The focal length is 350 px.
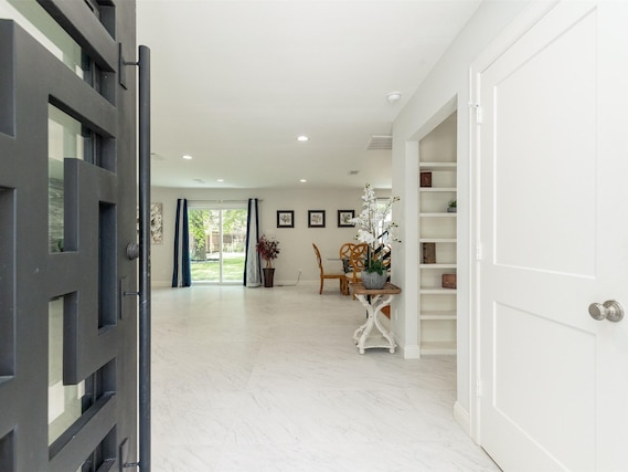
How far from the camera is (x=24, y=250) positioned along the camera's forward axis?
1.85ft

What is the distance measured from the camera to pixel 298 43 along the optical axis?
89.2 inches

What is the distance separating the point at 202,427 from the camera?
7.09ft

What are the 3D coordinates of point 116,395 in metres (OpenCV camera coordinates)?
(-0.50, 0.40, 0.89)

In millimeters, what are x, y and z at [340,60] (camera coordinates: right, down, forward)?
(186, -1237, 2488)

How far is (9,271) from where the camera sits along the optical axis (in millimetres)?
539

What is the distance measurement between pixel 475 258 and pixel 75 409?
1.91m

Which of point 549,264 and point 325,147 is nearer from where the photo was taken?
point 549,264

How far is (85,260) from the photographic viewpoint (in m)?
0.73

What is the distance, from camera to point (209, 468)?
1779mm

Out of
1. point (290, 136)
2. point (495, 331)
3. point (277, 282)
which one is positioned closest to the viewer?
point (495, 331)

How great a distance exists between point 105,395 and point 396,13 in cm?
221

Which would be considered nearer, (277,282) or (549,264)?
(549,264)

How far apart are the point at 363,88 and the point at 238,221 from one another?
266 inches

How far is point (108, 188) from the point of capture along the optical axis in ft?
2.71

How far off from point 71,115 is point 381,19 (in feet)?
6.17

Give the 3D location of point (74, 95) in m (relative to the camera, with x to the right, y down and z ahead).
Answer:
(-0.48, -0.28, 0.70)

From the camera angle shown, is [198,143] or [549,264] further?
[198,143]

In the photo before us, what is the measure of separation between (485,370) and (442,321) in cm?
191

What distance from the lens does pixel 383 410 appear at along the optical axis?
2.37 meters

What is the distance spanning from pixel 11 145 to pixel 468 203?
2.08m

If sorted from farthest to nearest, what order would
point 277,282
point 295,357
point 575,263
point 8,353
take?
point 277,282, point 295,357, point 575,263, point 8,353

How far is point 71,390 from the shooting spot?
796 millimetres
